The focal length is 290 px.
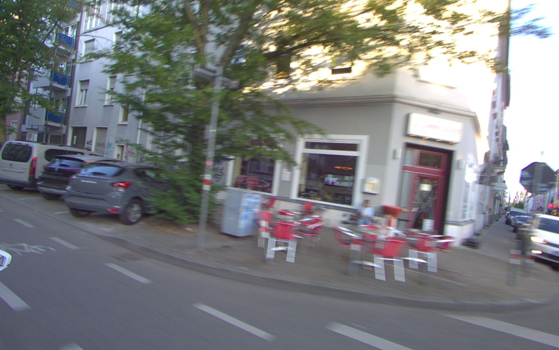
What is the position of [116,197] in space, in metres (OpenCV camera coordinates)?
(-3.88, 0.33, 6.78)

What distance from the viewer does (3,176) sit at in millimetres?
9949

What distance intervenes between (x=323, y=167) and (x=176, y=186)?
1090 centimetres

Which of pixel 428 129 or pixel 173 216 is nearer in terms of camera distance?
pixel 173 216

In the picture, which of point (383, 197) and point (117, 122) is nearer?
point (383, 197)

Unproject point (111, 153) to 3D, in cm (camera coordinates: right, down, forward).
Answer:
(-1095, -183, 1855)

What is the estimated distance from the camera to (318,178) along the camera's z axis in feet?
55.6

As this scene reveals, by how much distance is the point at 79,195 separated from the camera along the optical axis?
6.86m

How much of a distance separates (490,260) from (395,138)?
14.9 ft

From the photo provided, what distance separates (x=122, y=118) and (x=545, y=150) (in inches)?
813

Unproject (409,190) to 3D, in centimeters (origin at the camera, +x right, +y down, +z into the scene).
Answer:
(449, 25, 1002)

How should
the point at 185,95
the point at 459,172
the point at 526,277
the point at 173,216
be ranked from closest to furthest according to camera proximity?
the point at 185,95
the point at 173,216
the point at 526,277
the point at 459,172

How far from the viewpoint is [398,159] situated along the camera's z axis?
31.7 feet

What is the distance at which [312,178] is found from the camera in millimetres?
17141

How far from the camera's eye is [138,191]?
7322mm

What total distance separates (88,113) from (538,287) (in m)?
25.1

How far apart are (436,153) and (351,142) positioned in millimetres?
3020

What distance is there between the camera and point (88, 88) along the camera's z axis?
21.0 metres

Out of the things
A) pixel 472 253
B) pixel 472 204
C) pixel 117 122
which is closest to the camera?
pixel 472 253

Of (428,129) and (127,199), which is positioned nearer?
(127,199)

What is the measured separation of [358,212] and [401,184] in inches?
67.4

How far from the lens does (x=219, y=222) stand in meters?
8.27

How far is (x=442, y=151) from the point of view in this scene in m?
10.2
